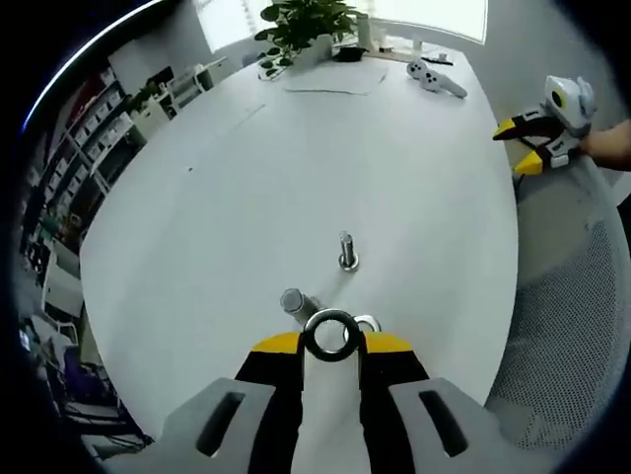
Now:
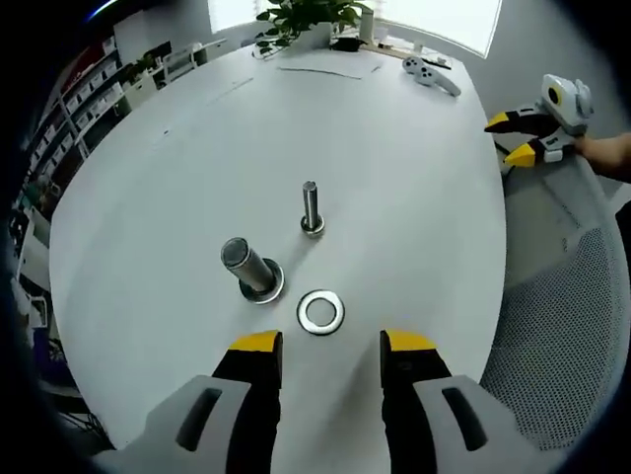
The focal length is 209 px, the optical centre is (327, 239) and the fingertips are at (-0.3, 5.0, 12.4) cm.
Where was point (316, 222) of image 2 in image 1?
[352, 260]
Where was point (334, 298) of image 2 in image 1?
[371, 320]
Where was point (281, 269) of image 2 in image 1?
[323, 300]
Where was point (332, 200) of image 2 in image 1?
[356, 225]
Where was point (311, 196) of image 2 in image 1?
[347, 245]
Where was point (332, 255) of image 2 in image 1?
[366, 282]
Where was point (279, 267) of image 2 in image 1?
[321, 299]
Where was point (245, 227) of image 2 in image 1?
[282, 261]
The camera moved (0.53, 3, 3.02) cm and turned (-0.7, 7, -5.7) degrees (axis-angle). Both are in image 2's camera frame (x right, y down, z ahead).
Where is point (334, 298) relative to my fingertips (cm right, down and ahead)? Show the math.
Same point in image 1: (371, 320)
Lens distortion: too large to triangulate
Depth by eye: about 15.7 cm
Right of the camera = (x - centre x) * depth / focal length = (334 - 327) * 15.7 / 209 = 0.5 cm
Down from the camera = (y - centre y) * depth / focal length = (298 - 239) * 15.7 / 209 = 4.4 cm
Offset = (right, down, depth) - fingertips = (0.5, 4.4, 15.7) - (-0.3, 5.0, 12.4) = (0.8, -0.6, 3.3) cm
Between the fingers? no
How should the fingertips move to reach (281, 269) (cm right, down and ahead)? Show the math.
Same point in image 1: (323, 300)
Lens distortion: too large to triangulate
Depth by eye: about 15.6 cm
Right of the camera = (x - centre x) * depth / focal length = (281 - 327) * 15.6 / 209 = -3.4 cm
Down from the camera = (y - centre y) * depth / focal length = (269 - 239) * 15.6 / 209 = 2.2 cm
Offset = (right, down, depth) - fingertips = (-3.4, 2.2, 15.6) - (-0.3, 5.0, 12.4) = (-3.1, -2.8, 3.2) cm
Between the fingers? no
